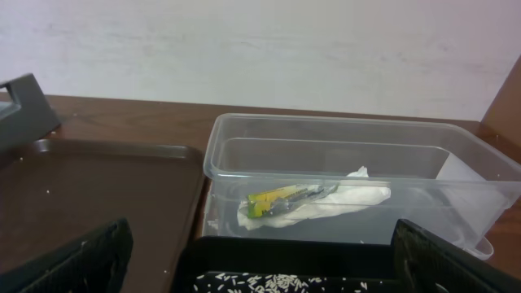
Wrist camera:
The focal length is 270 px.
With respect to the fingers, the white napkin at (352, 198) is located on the right.
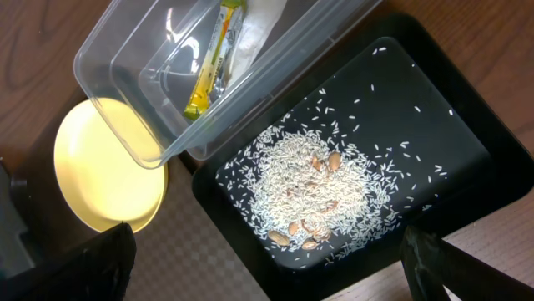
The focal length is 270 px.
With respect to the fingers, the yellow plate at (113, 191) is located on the left.
